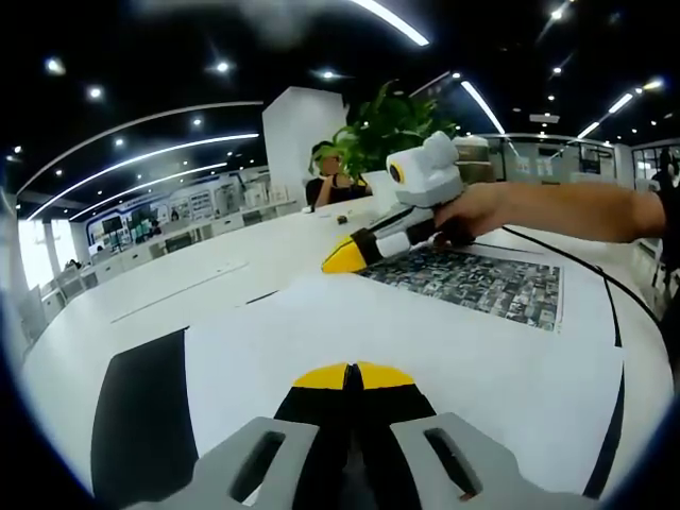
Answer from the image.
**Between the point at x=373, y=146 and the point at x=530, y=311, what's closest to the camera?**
The point at x=530, y=311 is closest.

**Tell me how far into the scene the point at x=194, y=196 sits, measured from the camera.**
Maybe 4.35 m.

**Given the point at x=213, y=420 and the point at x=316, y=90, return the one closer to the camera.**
The point at x=213, y=420 is the nearer one.

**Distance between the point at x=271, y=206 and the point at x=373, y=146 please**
My estimate is 2.64 m.

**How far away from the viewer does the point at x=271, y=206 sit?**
2.83 m or so.

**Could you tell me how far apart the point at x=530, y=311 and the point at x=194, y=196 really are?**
About 5.92 m, straight-line.

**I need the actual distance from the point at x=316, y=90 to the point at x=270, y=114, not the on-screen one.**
0.88 m or so.

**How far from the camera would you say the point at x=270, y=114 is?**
It's 3.10 m away.

